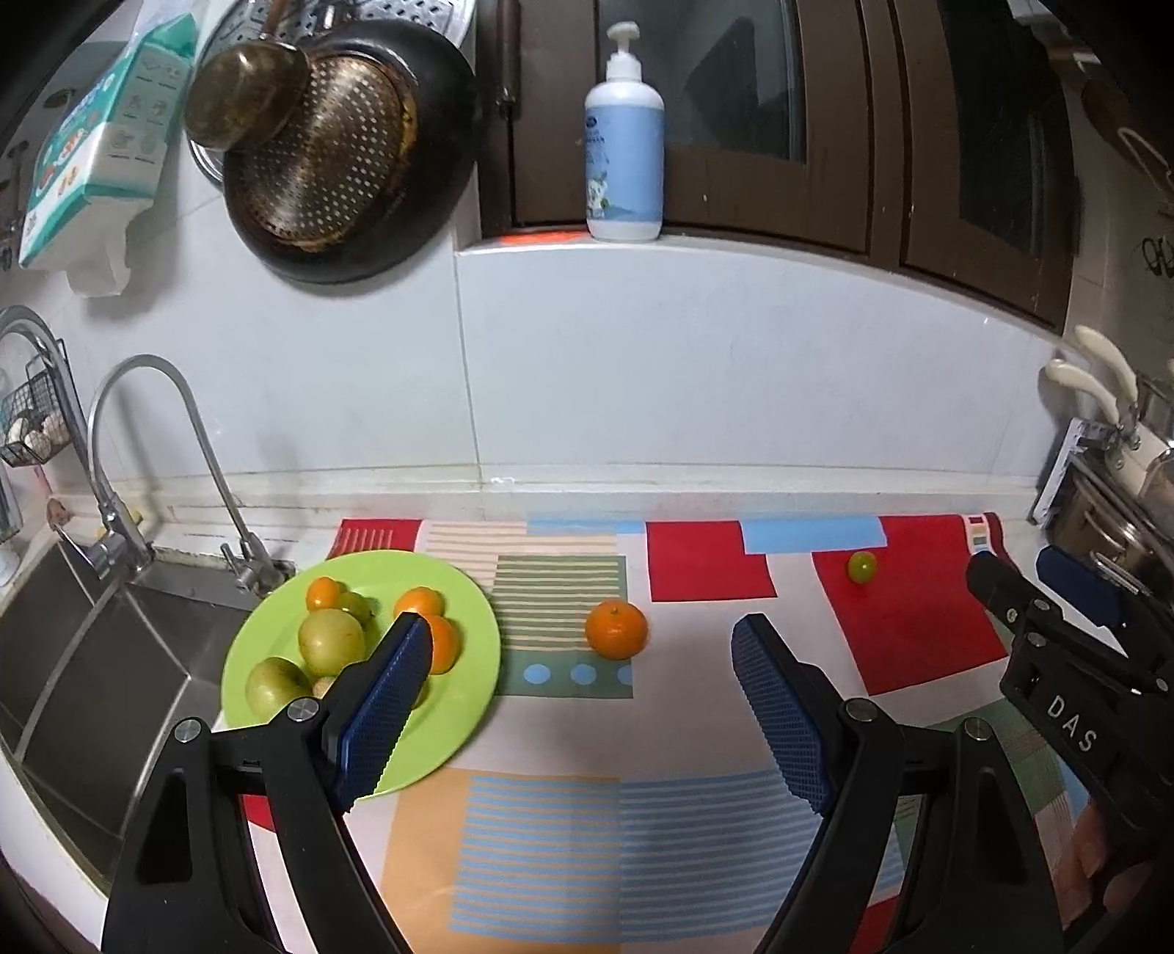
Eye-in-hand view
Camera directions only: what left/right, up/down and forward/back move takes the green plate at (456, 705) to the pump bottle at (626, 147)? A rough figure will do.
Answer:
Right: 11 cm / up: 38 cm / back: 0 cm
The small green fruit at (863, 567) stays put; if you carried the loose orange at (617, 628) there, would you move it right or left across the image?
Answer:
Right
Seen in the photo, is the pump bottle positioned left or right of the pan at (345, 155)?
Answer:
Right
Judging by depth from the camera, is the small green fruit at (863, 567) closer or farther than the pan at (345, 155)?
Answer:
Farther
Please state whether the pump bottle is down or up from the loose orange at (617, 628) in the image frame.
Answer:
Up
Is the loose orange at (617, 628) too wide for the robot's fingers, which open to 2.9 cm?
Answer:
Yep
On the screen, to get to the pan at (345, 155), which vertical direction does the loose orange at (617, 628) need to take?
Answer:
Up
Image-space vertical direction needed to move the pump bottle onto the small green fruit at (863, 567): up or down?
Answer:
Down
